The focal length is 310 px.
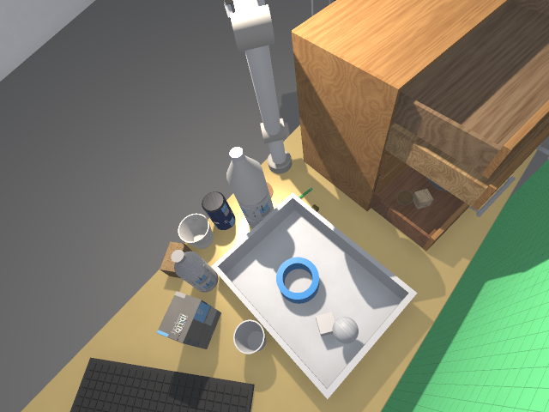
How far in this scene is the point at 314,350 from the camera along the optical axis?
73.9cm

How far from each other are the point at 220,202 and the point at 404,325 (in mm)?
552

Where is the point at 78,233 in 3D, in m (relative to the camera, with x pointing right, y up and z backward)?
(-1.284, -0.183, -2.030)

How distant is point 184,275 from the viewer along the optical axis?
726mm

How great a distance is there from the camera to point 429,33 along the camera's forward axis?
0.576 meters

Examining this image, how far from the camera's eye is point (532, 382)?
377 mm

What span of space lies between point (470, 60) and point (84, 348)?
1.149 metres

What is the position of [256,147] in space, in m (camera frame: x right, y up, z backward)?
(-0.129, 0.412, -2.175)

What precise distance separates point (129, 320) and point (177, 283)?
153 mm

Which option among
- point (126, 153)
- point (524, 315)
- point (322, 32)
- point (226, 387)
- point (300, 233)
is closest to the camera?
point (524, 315)

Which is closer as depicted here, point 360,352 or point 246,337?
point 360,352

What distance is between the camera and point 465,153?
1.686 ft

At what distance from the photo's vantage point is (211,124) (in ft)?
7.703

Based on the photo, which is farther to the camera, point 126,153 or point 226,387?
point 126,153

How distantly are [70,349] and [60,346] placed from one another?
7.0 centimetres

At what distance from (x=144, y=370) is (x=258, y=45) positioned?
0.773m

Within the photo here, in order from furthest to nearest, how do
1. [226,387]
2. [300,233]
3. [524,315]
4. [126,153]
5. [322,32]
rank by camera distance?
[126,153] > [300,233] > [226,387] > [322,32] > [524,315]

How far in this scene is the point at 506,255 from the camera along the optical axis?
0.809 meters

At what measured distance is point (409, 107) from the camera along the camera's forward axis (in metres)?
0.543

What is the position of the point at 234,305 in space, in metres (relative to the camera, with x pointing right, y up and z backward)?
(-0.106, -0.263, -0.821)

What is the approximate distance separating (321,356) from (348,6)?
781mm

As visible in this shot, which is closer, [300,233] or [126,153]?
[300,233]

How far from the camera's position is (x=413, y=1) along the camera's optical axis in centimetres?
63.1
